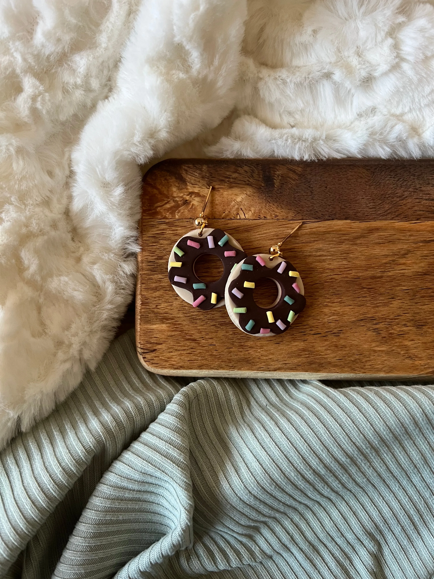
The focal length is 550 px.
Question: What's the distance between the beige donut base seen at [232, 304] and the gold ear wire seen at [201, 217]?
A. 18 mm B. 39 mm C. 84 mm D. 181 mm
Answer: B

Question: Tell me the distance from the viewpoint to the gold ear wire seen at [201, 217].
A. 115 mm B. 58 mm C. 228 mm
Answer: C

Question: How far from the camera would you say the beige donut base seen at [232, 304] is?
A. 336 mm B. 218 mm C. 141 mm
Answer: B

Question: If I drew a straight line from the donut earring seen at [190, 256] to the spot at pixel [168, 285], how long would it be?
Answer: 15 mm

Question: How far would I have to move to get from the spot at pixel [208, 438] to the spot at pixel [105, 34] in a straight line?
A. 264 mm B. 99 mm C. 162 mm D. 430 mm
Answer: C

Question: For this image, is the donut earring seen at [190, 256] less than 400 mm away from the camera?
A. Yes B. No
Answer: A

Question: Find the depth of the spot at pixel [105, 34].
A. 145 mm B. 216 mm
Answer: B

